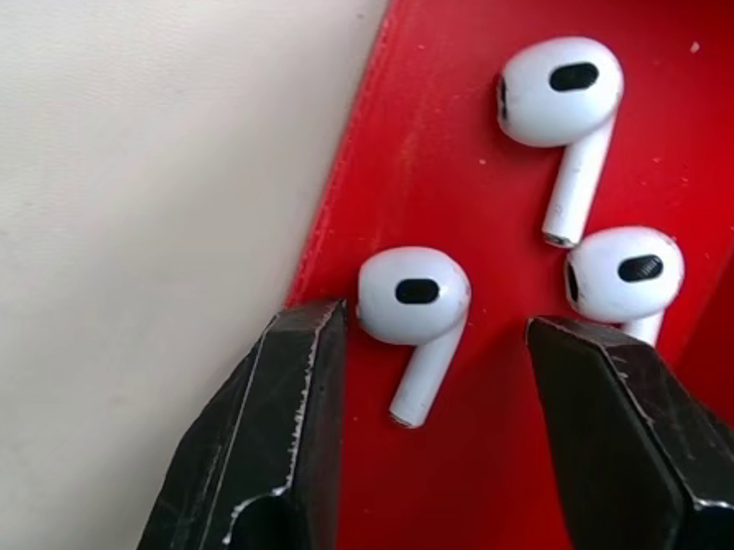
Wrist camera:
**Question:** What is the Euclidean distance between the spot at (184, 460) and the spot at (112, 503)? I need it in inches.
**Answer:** Best guess: 2.1 inches.

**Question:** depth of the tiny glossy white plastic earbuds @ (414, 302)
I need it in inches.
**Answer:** Around 3.7 inches.

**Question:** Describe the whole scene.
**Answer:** Three white wireless earbuds with black oval marks lie on a scuffed red surface, next to a plain off-white area on the left. Two worn black gripper fingers reach in from the bottom, with one earbud lying between them. The finger on the right partly hides the stem of another earbud.

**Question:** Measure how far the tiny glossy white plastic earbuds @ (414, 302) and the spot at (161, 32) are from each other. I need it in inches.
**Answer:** They're about 2.1 inches apart.

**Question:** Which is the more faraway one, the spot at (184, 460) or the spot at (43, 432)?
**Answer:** Farther: the spot at (43, 432)

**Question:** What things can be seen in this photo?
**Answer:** Three white earbuds, a red surface, a plain off-white surface and two black gripper fingers are in view.

